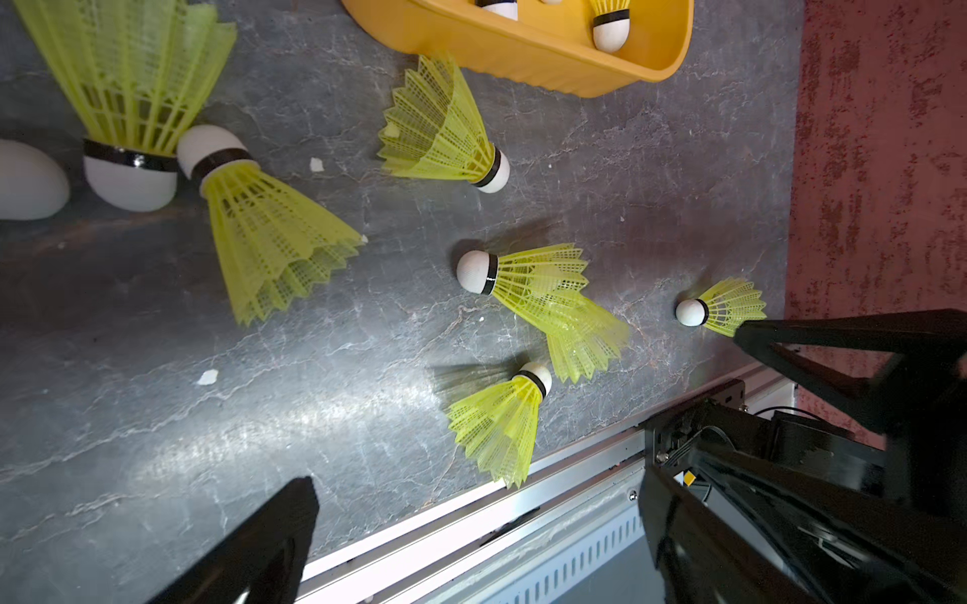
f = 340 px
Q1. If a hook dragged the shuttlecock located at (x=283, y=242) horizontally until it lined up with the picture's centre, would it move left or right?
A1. right

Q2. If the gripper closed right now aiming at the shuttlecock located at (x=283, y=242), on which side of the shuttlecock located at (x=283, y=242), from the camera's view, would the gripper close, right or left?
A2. right

